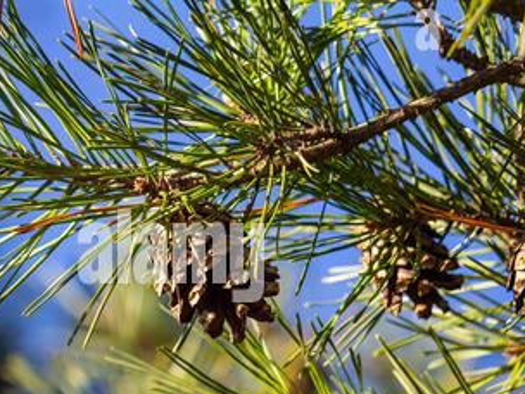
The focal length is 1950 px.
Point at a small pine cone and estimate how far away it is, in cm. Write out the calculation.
Pixel: (213, 292)
Edges: (156, 270), (273, 315)
Size in the image = √((273 - 156)² + (315 - 270)²) = 125 px
Actual size ≈ 3.8 cm
Depth = focal length · actual size / size in the image = 1950 · 3.8 / 125 = 59.3 cm
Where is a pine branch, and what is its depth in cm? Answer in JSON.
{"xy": [417, 109], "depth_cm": 57.2}
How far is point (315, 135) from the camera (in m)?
0.579
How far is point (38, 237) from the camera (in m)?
0.581
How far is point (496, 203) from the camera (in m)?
0.644
